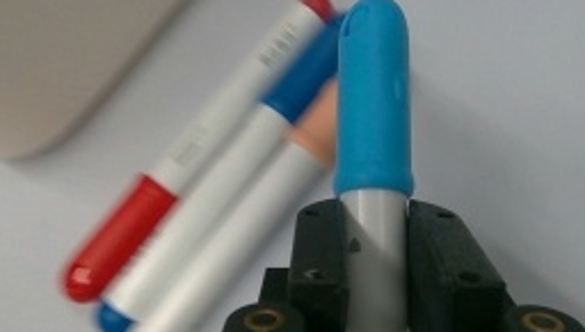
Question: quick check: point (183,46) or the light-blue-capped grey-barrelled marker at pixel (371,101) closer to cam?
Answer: The light-blue-capped grey-barrelled marker at pixel (371,101).

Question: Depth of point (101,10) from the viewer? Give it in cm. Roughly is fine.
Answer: Somewhere near 17cm.

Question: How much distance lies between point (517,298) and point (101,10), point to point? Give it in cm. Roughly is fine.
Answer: The distance is about 16cm.

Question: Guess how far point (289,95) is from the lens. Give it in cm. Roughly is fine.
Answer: 17cm, roughly.

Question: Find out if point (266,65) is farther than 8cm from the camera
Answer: yep

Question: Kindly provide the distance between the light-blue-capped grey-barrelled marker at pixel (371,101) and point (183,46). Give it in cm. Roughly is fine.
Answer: roughly 12cm

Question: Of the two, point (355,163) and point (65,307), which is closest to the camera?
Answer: Point (355,163), by the look of it.

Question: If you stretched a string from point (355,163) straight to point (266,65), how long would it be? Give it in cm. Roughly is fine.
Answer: It's about 8cm.

